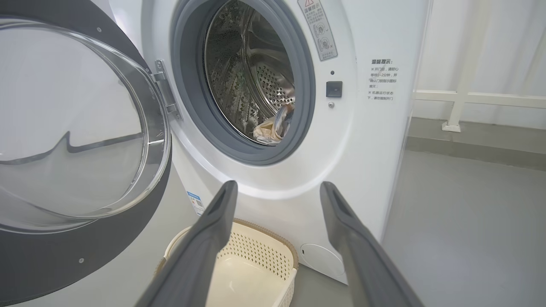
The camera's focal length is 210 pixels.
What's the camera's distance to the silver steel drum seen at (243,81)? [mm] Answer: It's roughly 775 millimetres from the lens.
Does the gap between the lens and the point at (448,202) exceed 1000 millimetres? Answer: no
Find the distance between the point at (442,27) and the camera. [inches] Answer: Its depth is about 34.5 inches.
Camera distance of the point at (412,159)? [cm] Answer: 93.4 centimetres from the camera.
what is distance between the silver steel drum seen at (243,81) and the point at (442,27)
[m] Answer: It comes to 0.917 metres.
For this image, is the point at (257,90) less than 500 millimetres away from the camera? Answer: no
